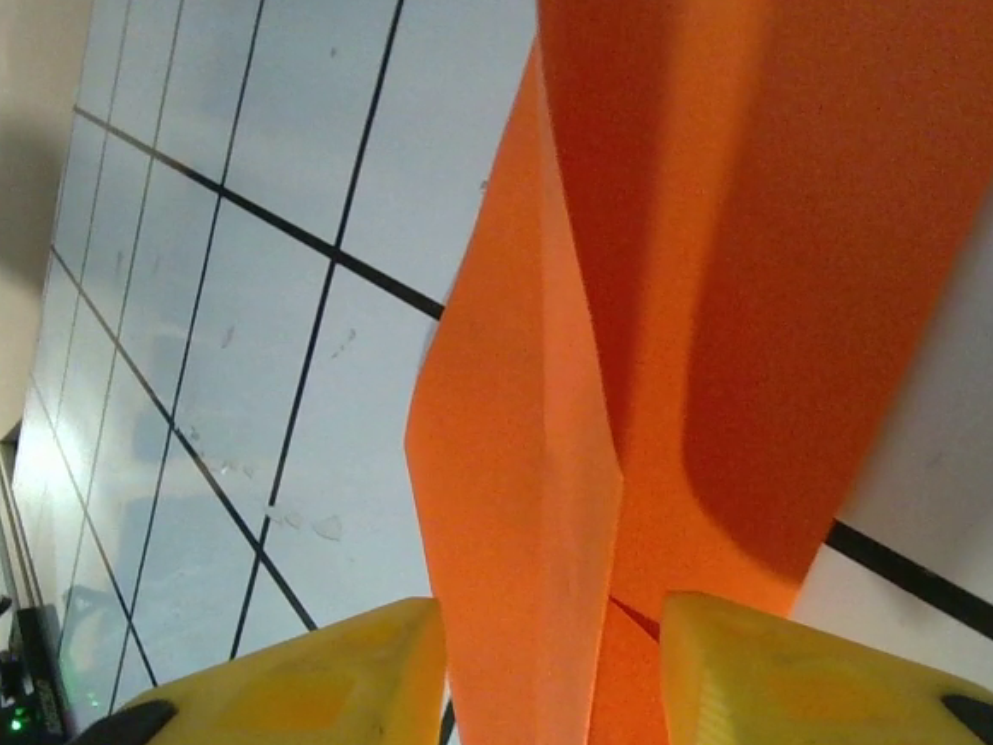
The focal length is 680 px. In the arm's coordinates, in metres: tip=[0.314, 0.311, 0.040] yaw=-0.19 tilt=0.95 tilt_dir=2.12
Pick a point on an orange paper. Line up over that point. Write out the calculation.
Orange paper: at (749, 156)
Where the gripper would land: (655, 608)
Offset right in the image ≈ 0.024 m
Offset up in the image ≈ 0.070 m
Image right, in the arm's axes = (cos(yaw), sin(yaw)) = (cos(-0.19), sin(-0.19)) = (0.982, -0.189)
Image up, in the arm's axes = (-sin(yaw), cos(yaw)) = (0.189, 0.982)
Move = offset right * image right + offset up * image up = 0.024 * (0.982, -0.189) + 0.070 * (0.189, 0.982) = (0.037, 0.064) m
Target = tip + move = (0.314, 0.311) + (0.037, 0.064) = (0.351, 0.375) m
Distance to move = sqrt(0.037^2 + 0.064^2) = 0.074 m
Lined up before moving (within 0.02 m)? 0.074 >= 0.02, so no
